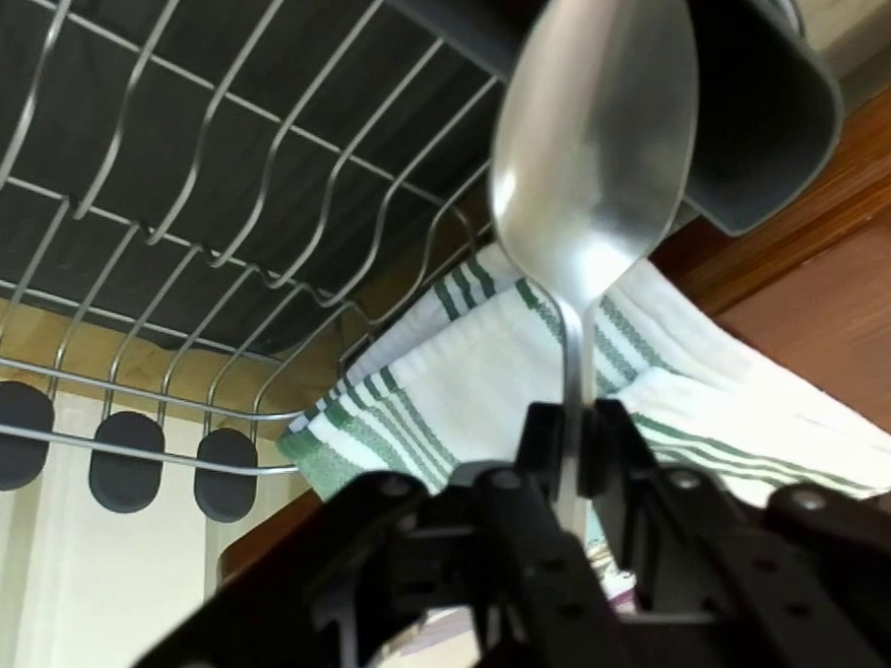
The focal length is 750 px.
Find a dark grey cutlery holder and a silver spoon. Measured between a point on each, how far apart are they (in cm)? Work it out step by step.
Dark grey cutlery holder: at (766, 131), depth ≈ 23.1 cm
Silver spoon: at (596, 131), depth ≈ 15.6 cm
Gap in the image plane ≈ 7.3 cm
Depth gap = 23.1 - 15.6 = 7.5 cm
Distance = √(gap in the image plane² + depth gap²) = √(7.3² + 7.5²) = 10.5 cm
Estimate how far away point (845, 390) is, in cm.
37.5
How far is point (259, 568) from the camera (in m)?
0.103
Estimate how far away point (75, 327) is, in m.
0.419
